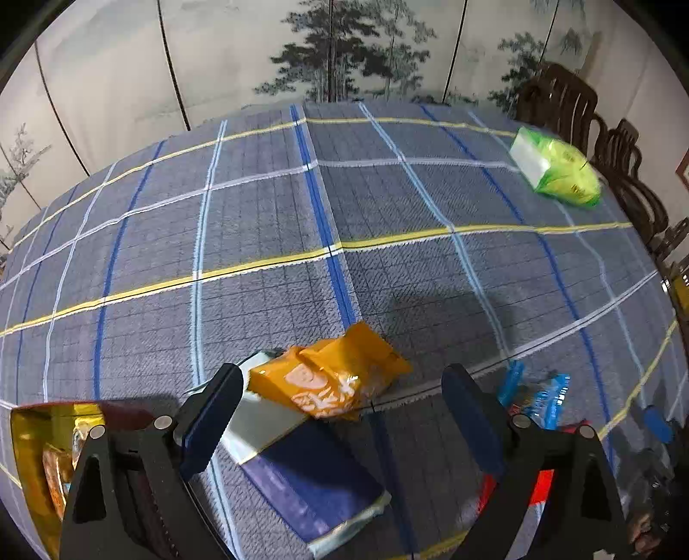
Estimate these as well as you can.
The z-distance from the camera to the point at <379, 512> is 10.3 centimetres.
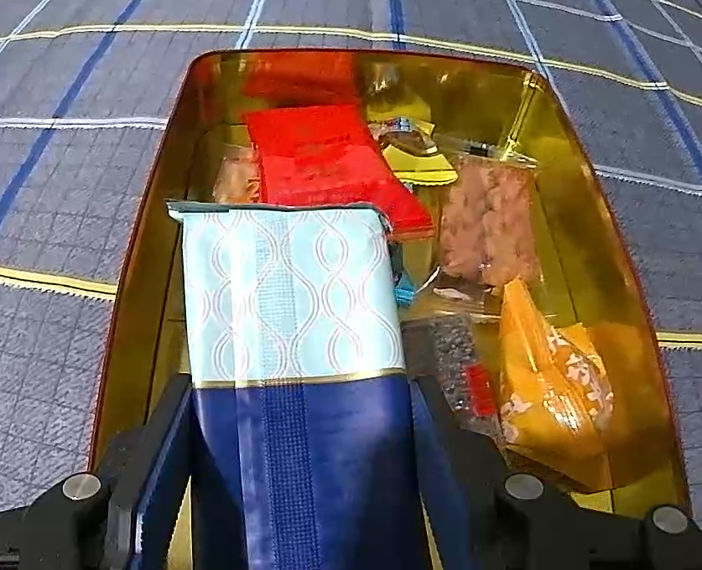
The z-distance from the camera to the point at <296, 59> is 22.9 centimetres.
